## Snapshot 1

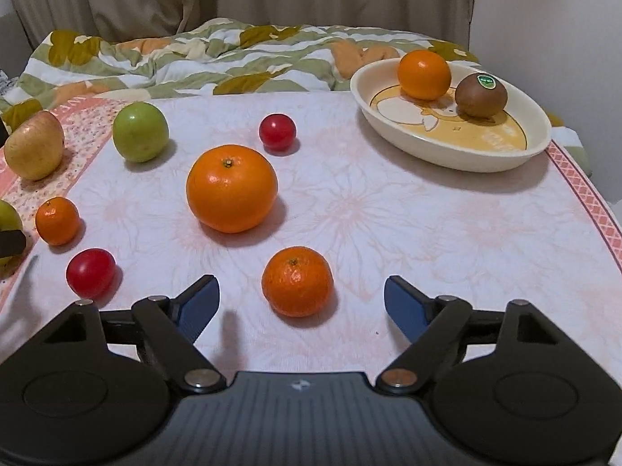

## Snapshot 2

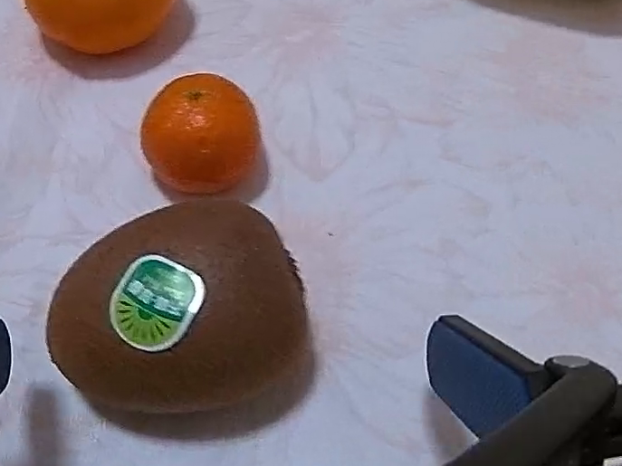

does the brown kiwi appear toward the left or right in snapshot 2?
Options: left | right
left
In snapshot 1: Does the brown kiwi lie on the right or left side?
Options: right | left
right
